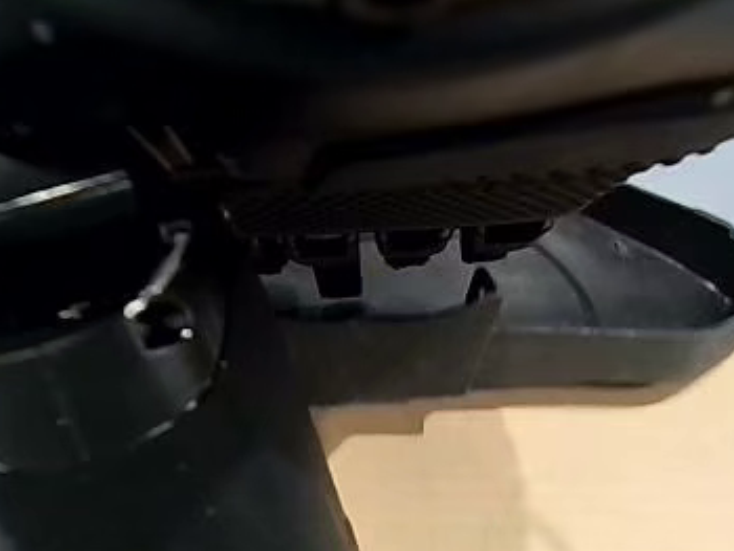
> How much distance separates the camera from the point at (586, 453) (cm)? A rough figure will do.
20
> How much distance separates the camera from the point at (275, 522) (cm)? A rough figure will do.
7
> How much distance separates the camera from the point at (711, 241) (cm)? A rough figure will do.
25
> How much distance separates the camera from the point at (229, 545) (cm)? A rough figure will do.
7
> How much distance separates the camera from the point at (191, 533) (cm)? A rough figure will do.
7
